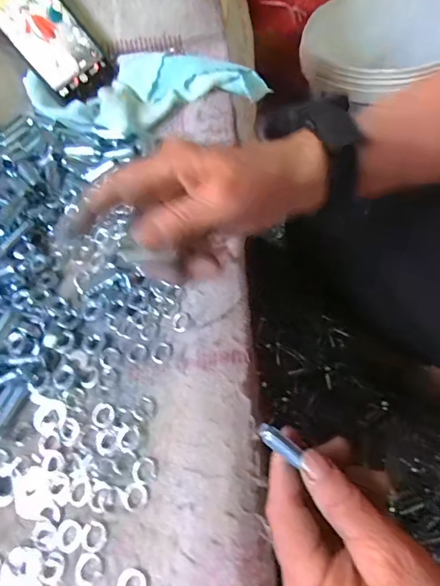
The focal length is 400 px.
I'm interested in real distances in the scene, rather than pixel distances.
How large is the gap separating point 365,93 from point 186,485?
0.625 metres

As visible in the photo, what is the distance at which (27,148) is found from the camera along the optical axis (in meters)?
0.407

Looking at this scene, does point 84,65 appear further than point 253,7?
No

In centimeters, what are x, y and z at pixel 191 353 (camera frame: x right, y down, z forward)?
(-1.9, 4.0, 28.5)

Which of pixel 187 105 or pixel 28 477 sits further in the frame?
pixel 187 105

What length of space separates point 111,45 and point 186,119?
0.459 feet

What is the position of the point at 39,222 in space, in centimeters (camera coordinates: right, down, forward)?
(-16.0, -6.5, 36.6)

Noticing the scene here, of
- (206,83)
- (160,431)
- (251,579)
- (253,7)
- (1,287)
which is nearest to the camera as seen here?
(251,579)

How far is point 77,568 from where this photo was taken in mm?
248

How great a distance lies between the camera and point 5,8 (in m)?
0.399

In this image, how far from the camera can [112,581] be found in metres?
0.240

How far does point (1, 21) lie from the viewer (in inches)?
15.82

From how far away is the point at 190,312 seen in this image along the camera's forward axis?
301 millimetres

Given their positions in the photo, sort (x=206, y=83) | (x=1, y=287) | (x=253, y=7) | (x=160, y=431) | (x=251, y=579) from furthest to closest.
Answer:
(x=253, y=7)
(x=206, y=83)
(x=1, y=287)
(x=160, y=431)
(x=251, y=579)

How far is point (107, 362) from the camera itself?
30.3 cm

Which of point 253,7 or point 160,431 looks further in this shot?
point 253,7

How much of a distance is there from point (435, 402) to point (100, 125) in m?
0.591

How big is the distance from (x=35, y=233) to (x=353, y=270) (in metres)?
0.357

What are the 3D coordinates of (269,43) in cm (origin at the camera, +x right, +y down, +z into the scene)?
(10.4, -52.8, 78.8)

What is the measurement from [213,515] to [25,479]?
12.4 cm

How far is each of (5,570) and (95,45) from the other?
1.506 ft

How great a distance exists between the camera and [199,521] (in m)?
0.237

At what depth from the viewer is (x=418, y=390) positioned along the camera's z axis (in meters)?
0.616
